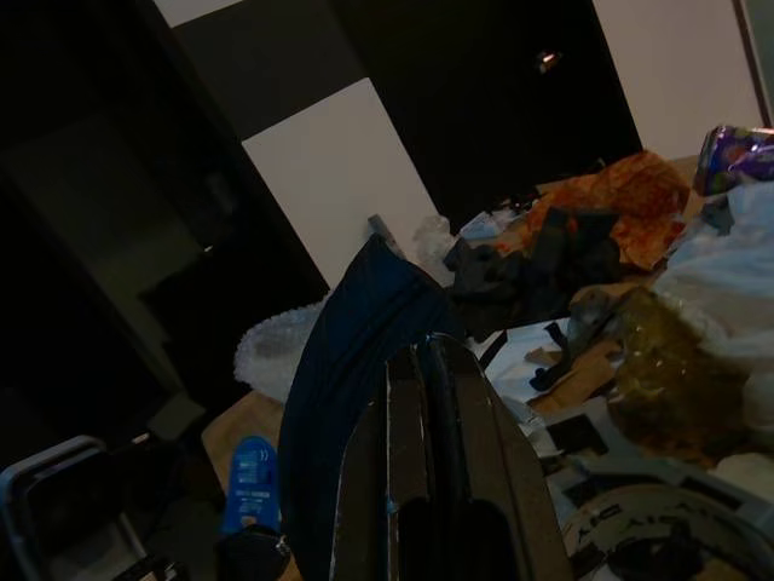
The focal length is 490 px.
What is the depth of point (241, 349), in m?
0.627
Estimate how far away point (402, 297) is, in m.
0.123
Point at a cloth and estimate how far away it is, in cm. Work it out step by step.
Location: (385, 305)
Endpoints: (283, 518), (422, 271)
Apparent size = √((422 − 283)² + (518 − 271)²) = 283 px
Real size ≈ 7.6 cm
Distance = focal length × real size / apparent size = 490 × 7.6 / 283 = 13.2 cm
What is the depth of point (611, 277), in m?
0.469
